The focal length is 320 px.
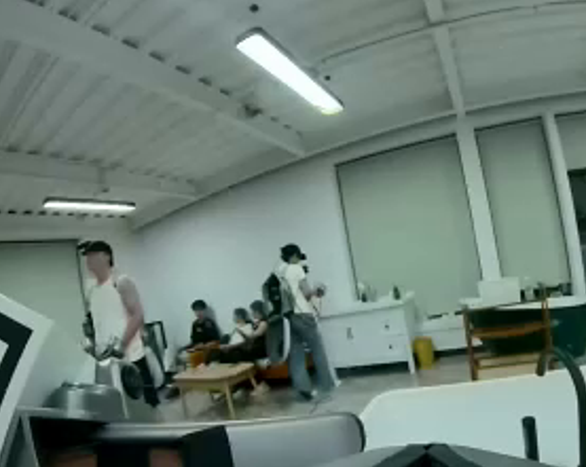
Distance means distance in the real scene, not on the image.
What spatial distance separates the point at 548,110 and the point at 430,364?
3001 millimetres

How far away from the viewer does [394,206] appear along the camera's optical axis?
350.8 cm

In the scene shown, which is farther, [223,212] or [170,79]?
[223,212]

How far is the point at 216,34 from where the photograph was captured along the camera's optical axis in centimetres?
215.1

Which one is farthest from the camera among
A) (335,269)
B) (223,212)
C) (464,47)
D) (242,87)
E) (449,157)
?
(223,212)

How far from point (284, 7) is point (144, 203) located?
4.053 meters

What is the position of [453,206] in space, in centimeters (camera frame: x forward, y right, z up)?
(314.2, 165.6, 34.0)

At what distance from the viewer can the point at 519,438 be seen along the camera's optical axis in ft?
2.648

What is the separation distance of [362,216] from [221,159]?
1.864 meters

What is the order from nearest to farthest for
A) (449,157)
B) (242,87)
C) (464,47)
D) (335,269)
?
(464,47)
(242,87)
(449,157)
(335,269)

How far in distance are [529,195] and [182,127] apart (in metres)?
3.532

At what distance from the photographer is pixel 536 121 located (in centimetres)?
272.3

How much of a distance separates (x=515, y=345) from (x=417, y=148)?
2366mm

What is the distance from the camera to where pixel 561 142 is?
2.552m

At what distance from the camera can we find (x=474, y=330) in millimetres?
2136

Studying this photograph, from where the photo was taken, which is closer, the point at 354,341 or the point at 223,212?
the point at 354,341

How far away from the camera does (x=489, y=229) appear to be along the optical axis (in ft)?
9.318

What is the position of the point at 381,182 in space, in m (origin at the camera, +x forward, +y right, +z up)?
(3.613, 0.969, 0.596)

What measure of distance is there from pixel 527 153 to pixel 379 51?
187.6 cm

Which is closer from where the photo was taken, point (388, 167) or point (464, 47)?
point (464, 47)

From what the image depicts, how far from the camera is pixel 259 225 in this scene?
14.292ft

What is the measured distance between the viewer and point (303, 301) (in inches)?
118.88

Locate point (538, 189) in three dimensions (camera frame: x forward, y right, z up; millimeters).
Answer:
(2660, 2433, 566)
